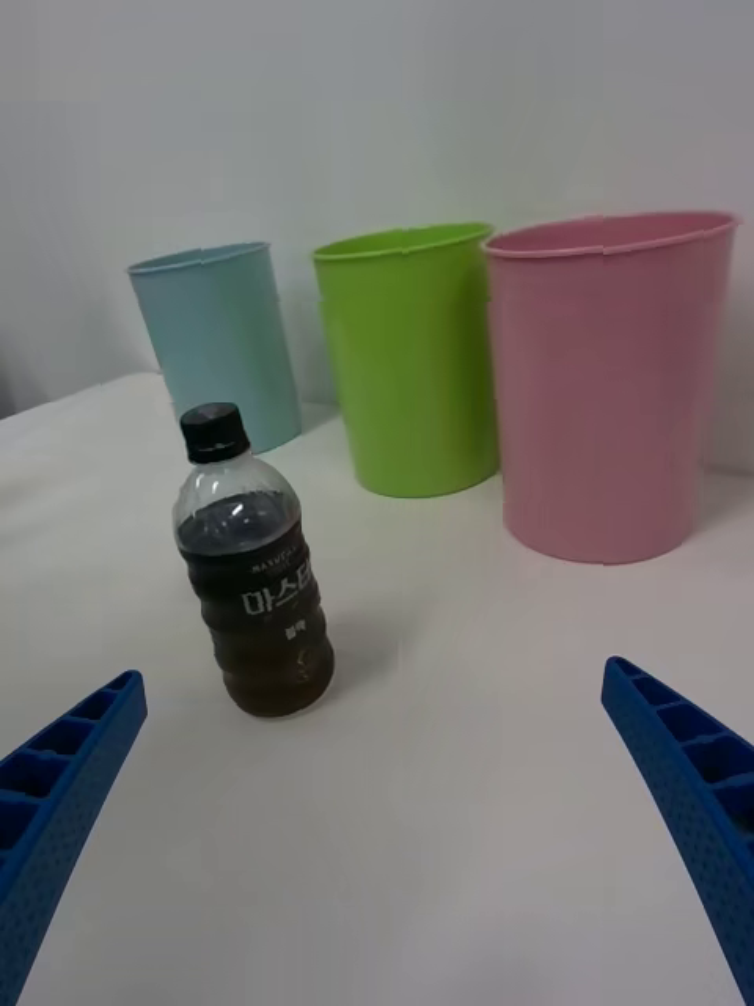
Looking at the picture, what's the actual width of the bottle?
I'd estimate 6.5 cm.
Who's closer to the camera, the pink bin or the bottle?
The bottle is closest.
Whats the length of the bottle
I'd guess 18.4 cm.
